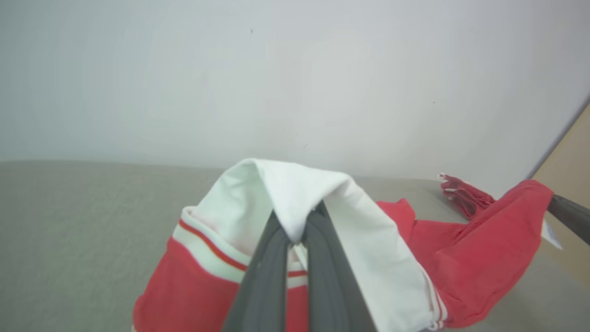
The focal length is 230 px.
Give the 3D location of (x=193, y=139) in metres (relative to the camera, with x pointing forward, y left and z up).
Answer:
(0.539, 0.250, 0.088)

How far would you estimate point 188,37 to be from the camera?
0.437m

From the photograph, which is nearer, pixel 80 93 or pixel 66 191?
pixel 66 191

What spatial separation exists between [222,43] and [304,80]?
20.2 centimetres

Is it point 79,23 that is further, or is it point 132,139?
point 132,139

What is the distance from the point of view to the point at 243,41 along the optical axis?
1.546 ft

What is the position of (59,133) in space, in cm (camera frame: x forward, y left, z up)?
(43.8, 49.2, 8.8)

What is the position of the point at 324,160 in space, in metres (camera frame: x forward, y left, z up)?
(0.689, -0.089, 0.049)

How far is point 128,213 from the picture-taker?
0.305 meters

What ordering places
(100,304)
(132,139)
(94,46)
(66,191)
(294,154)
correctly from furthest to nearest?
(294,154), (132,139), (94,46), (66,191), (100,304)

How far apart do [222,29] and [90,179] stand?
0.372 metres

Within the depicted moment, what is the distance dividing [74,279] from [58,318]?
0.041 meters

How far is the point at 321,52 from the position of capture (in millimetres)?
531

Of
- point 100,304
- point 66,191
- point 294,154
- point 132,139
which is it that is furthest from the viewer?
point 294,154

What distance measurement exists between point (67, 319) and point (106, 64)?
446mm

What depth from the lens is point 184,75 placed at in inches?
18.43

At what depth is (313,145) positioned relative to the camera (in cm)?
65.2

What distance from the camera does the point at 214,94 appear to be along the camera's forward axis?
1.658 ft

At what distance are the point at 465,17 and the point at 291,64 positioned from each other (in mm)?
462

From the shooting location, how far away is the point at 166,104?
1.586 feet

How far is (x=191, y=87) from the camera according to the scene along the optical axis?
0.483 metres

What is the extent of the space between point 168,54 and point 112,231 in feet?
1.181

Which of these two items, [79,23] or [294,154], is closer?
[79,23]
